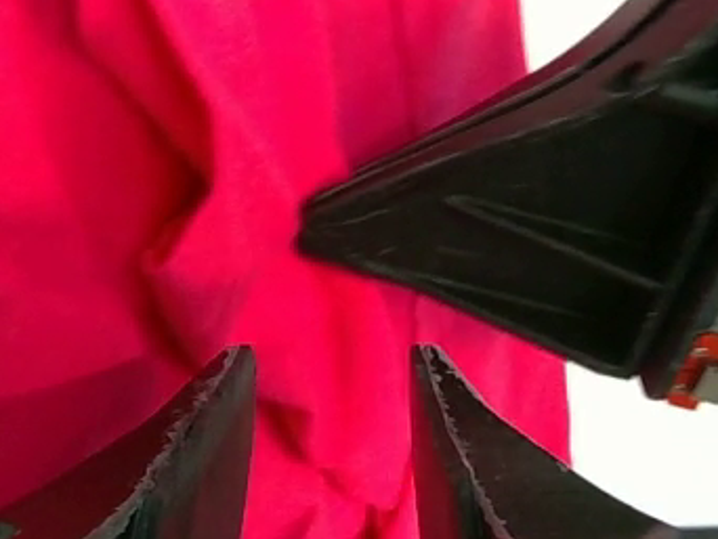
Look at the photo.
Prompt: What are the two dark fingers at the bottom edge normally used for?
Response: gripping and picking things up

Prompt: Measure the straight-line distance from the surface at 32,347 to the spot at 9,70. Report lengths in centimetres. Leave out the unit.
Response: 4.8

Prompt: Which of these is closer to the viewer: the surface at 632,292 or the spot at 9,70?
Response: spot at 9,70

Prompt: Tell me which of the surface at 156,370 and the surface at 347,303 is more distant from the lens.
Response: surface at 347,303

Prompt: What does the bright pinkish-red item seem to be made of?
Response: It seems to be made of soft fabric.

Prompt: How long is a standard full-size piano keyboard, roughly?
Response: A full 88-key piano keyboard is a little over 1.2 metres long.

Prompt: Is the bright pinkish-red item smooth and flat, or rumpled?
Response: rumpled, with creases

